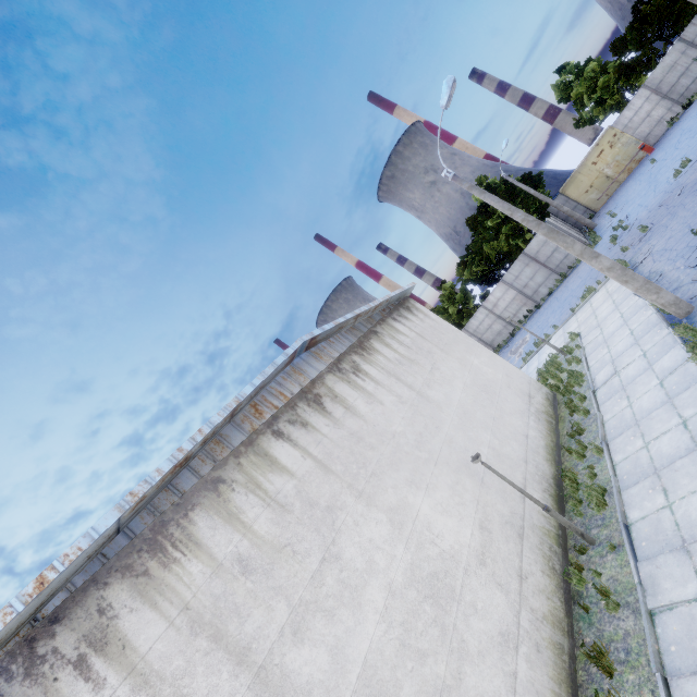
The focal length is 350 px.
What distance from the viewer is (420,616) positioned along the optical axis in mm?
6395

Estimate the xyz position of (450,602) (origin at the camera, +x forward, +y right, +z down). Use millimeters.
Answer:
(6801, 1987, 4962)

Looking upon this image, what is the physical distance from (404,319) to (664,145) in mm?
27581

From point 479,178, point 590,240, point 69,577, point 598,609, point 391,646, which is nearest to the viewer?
point 69,577

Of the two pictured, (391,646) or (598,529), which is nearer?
(391,646)

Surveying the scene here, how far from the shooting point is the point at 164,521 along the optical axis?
5.87 meters

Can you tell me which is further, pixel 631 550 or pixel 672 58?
pixel 672 58

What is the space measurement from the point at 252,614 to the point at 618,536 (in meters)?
8.04

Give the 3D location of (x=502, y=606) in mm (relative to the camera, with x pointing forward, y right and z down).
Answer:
(7188, 3178, 5312)

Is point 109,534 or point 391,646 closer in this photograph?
point 109,534

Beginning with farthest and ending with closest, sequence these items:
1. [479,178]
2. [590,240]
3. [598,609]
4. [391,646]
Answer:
[479,178]
[590,240]
[598,609]
[391,646]

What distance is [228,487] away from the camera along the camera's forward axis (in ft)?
22.0

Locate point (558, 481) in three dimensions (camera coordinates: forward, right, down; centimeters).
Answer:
(1094, 658, 419)

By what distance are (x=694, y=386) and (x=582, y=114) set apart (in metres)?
47.1

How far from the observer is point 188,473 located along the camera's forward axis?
6602mm

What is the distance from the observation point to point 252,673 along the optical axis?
494cm

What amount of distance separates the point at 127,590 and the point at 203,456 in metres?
2.35

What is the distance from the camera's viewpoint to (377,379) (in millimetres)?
11039

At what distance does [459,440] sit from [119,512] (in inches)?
337

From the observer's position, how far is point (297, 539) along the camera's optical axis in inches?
257

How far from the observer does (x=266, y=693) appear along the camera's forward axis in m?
4.85

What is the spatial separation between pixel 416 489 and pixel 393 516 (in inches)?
42.3

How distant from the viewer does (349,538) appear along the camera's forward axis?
273 inches
